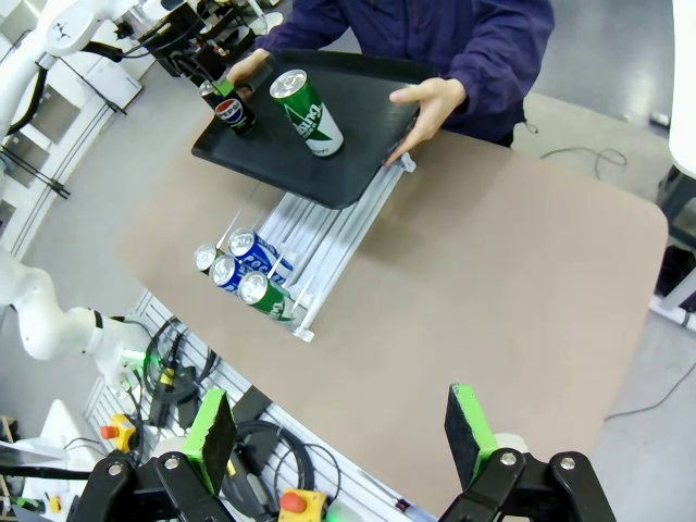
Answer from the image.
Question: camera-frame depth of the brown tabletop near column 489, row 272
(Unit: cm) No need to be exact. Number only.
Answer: 59

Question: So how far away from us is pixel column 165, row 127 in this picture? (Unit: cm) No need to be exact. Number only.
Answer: 293

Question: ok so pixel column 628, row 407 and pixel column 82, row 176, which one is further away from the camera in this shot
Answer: pixel column 82, row 176

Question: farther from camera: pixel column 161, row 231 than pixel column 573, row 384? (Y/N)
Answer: Y

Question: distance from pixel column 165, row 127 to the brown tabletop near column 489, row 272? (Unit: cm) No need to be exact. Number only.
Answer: 317

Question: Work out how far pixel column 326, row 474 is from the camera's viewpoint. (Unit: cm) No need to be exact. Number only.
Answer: 70

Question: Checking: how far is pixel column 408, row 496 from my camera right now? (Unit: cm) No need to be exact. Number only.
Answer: 51

